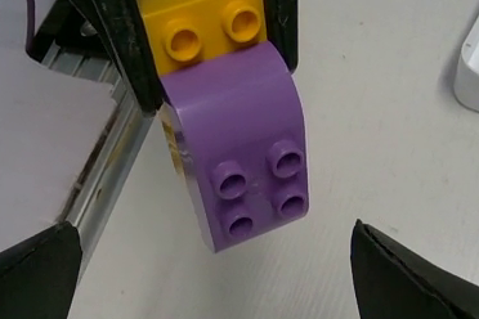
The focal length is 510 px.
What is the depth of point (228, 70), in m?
0.129
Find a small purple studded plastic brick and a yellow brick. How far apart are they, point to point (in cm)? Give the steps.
Small purple studded plastic brick: pixel (233, 108), depth ~ 12.7 cm
Yellow brick: pixel (202, 14), depth ~ 12.5 cm
Gap across the image ~ 2.4 cm
Depth gap = 12.7 - 12.5 = 0.2 cm
Total distance = sqrt(gap across the image**2 + depth gap**2) = sqrt(2.4**2 + 0.2**2) = 2.4 cm
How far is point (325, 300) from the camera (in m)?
0.324
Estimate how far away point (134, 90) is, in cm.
13.0
